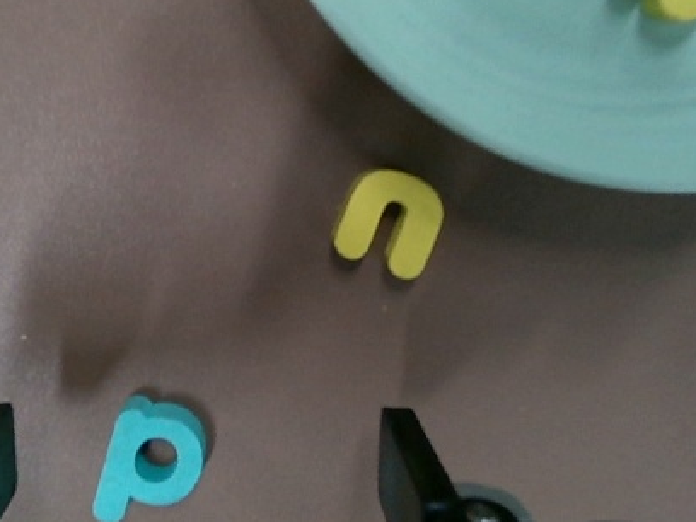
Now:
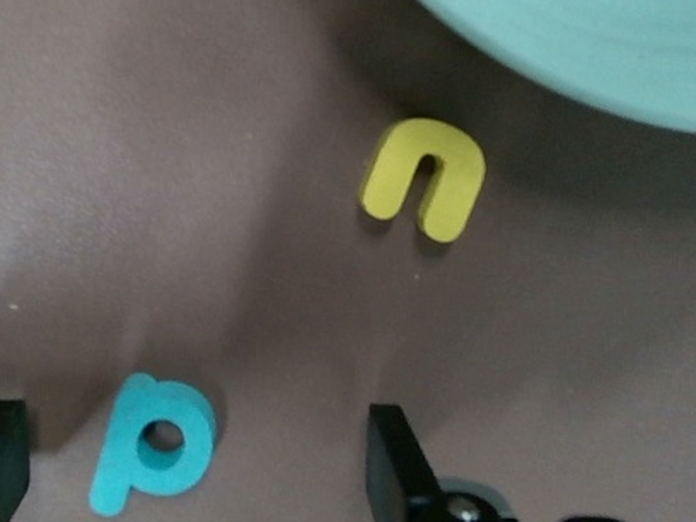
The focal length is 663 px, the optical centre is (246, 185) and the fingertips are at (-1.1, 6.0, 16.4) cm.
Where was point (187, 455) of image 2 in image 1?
[180, 469]
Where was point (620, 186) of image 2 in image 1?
[563, 228]
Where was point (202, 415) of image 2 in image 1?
[193, 433]
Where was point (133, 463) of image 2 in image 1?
[132, 476]
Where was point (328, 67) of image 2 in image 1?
[303, 121]
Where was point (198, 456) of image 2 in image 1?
[190, 470]
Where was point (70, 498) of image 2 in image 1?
[75, 508]
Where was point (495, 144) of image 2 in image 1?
[452, 191]
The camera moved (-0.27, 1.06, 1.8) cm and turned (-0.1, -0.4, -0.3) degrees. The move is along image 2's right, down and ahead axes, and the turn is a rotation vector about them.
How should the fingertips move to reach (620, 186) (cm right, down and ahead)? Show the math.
In image 1: (563, 228)
Lens distortion: small
Corrected for the turn = (563, 228) rotated by (0.1, 0.4, 0.3) degrees = (568, 229)
Shift in x = 568 - 620 = -52 px
Pixels from centre = 568 - 246 = 322 px
Depth = (focal length × move right - pixels from centre × move ahead) / shift = (663 × (-0.27) - 322 × 1.8) / (-52) = (-179.01 - 579.6) / (-52) = -758.61 / (-52) = 14.6 cm
Right of the camera = (x - centre x) × depth / focal length = (620 - 246) × 14.6 / 663 = 8.2 cm
Down from the camera = (y - centre y) × depth / focal length = (186 - 185) × 14.6 / 663 = 0.0 cm
From the fingertips = (right, down, depth) - fingertips = (8.2, 0.0, 14.6) - (-1.1, 6.0, 16.4) = (9.3, -6.0, -1.8) cm
Would the fingertips close on that exact spot? no
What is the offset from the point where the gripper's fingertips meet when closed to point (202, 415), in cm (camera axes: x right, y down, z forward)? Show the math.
In image 1: (193, 433)
Lens distortion: small, but the parallax is too slight for a reliable depth
Estimated depth ≈ 14.9 cm
Right of the camera = (x - centre x) × depth / focal length = (202 - 246) × 14.9 / 663 = -1.0 cm
Down from the camera = (y - centre y) × depth / focal length = (415 - 185) × 14.9 / 663 = 5.2 cm
From the fingertips = (right, down, depth) - fingertips = (-1.0, 5.2, 14.9) - (-1.1, 6.0, 16.4) = (0.1, -0.8, -1.5) cm
Would the fingertips close on that exact spot? yes
